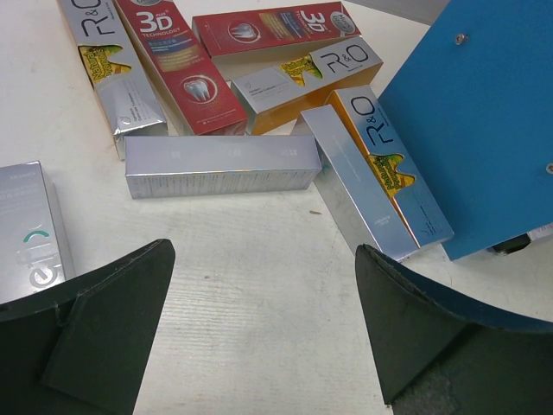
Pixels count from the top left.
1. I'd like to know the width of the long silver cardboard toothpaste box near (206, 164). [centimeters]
Looks like 5.2 centimeters.
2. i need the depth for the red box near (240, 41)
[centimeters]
The red box near (240, 41) sits about 35.6 centimeters away.
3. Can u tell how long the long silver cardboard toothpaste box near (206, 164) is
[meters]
0.165 meters.
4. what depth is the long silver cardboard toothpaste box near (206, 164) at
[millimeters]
I'd say 283 millimeters.
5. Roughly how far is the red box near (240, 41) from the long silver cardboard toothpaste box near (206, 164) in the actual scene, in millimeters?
That's roughly 160 millimeters.
